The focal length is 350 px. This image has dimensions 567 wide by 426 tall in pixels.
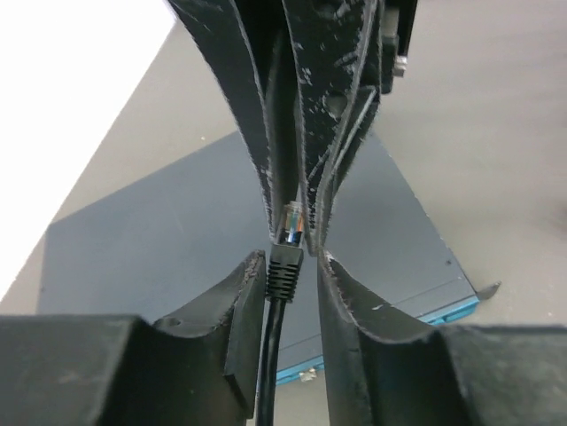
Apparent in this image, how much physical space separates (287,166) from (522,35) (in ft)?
1.444

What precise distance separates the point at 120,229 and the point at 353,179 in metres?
0.289

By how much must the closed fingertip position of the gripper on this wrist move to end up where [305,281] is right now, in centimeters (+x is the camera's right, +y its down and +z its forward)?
(1.4, 4.2, 16.0)

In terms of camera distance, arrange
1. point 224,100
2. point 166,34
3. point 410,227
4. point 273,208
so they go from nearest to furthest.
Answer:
point 273,208, point 410,227, point 224,100, point 166,34

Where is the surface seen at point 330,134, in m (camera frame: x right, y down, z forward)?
(0.015, -0.027, 0.117)

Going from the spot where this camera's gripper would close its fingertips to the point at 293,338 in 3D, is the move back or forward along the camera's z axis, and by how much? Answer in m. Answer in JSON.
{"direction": "forward", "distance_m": 0.139}

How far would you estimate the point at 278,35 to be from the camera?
0.102 m

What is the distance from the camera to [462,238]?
0.323m

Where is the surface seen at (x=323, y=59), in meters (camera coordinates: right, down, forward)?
(0.010, -0.042, 0.094)

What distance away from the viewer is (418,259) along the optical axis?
0.939 ft

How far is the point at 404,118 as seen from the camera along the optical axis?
0.411 m

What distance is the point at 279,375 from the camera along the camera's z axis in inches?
10.97

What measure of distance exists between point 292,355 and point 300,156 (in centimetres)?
20.4

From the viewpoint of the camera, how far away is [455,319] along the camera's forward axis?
0.282 m

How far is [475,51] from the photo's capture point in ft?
1.395

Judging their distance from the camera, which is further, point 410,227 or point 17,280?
point 17,280

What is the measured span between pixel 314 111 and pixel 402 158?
0.299m

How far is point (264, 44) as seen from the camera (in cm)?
10.1

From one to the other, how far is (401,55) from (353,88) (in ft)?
0.124

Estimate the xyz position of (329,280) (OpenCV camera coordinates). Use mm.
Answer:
(13, 21, 106)

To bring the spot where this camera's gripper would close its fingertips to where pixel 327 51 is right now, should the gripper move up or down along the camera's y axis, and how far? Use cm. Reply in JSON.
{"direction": "up", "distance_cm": 6.2}

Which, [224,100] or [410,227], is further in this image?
[224,100]

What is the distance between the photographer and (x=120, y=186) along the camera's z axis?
530 mm

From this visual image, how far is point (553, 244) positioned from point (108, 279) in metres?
0.447

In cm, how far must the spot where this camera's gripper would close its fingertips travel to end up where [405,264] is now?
17.1

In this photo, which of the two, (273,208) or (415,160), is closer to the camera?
(273,208)

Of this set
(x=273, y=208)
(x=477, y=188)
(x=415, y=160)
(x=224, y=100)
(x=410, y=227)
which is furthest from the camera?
(x=224, y=100)
